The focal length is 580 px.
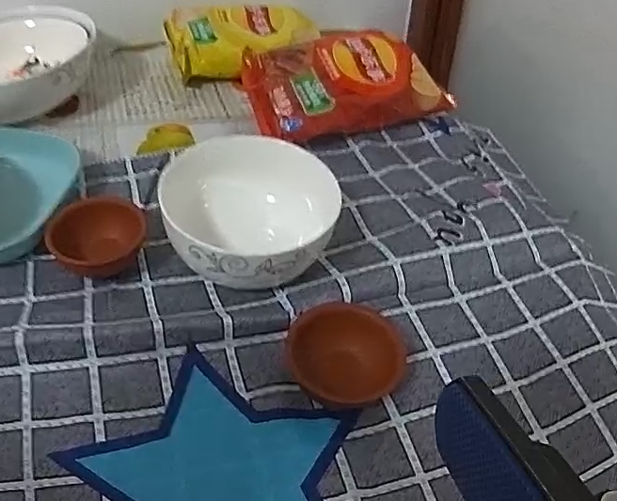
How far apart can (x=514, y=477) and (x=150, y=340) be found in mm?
291

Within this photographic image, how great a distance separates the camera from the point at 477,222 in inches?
17.75

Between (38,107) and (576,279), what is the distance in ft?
1.619

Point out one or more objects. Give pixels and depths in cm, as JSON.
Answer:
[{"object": "white bowl", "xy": [248, 211], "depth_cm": 42.6}, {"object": "checked tablecloth", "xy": [509, 304], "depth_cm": 41.2}, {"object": "blue plate", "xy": [13, 192], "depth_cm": 43.4}]

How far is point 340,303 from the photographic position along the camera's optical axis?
0.364 metres

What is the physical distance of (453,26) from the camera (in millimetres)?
738

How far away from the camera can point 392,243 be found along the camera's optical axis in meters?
0.430

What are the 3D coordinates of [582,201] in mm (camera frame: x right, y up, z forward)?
(310, 49, 597)

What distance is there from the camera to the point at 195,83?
1.952 ft

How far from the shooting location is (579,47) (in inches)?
21.49

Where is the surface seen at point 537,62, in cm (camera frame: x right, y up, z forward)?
(27.6, 21.0, 61.6)

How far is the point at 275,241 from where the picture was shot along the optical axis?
417 mm

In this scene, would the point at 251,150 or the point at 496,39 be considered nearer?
the point at 251,150

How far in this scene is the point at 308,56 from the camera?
52.4 centimetres

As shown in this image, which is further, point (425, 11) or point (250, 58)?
point (425, 11)

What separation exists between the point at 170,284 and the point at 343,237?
136 millimetres

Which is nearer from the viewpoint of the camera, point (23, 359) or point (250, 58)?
point (23, 359)

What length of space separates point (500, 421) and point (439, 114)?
0.521 m
